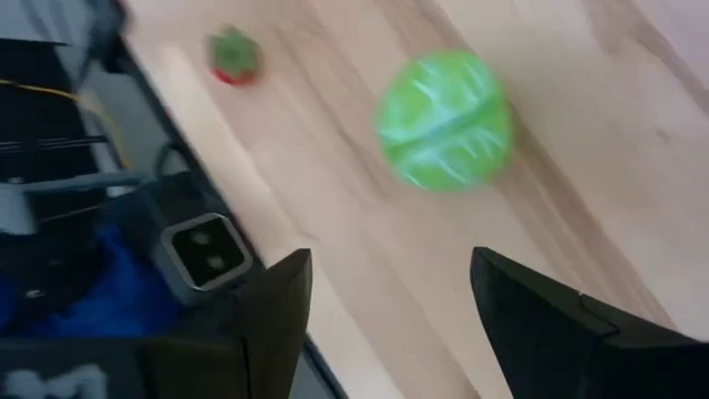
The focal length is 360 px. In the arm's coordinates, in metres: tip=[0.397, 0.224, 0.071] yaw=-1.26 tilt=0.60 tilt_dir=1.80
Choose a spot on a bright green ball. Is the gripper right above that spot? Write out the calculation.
Bright green ball: pixel (444, 123)
Where the gripper would land: (465, 204)
Offset right in the picture ≈ 0.002 m
Offset up in the picture ≈ 0.039 m
Picture right, in the arm's axes = (cos(yaw), sin(yaw)) = (cos(-1.26), sin(-1.26)) = (0.306, -0.952)
Picture up, in the arm's axes = (-sin(yaw), cos(yaw)) = (0.952, 0.306)
Move = offset right * picture right + offset up * picture up = 0.002 * (0.306, -0.952) + 0.039 * (0.952, 0.306) = (0.038, 0.010) m
Goal = tip + move = (0.397, 0.224) + (0.038, 0.010) = (0.435, 0.234) m
Distance to move = sqrt(0.038^2 + 0.010^2) = 0.039 m
Lined up (within 0.02 m)? 0.039 >= 0.02, so no
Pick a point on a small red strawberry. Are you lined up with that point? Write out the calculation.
Small red strawberry: pixel (233, 48)
Where the gripper would land: (465, 204)
Offset right in the picture ≈ -0.128 m
Offset up in the picture ≈ 0.072 m
Picture right, in the arm's axes = (cos(yaw), sin(yaw)) = (cos(-1.26), sin(-1.26)) = (0.306, -0.952)
Picture up, in the arm's axes = (-sin(yaw), cos(yaw)) = (0.952, 0.306)
Move = offset right * picture right + offset up * picture up = -0.128 * (0.306, -0.952) + 0.072 * (0.952, 0.306) = (0.029, 0.144) m
Goal = tip + move = (0.397, 0.224) + (0.029, 0.144) = (0.426, 0.368) m
Distance to move = sqrt(0.029^2 + 0.144^2) = 0.147 m
Lined up (within 0.02 m)? 0.147 >= 0.02, so no
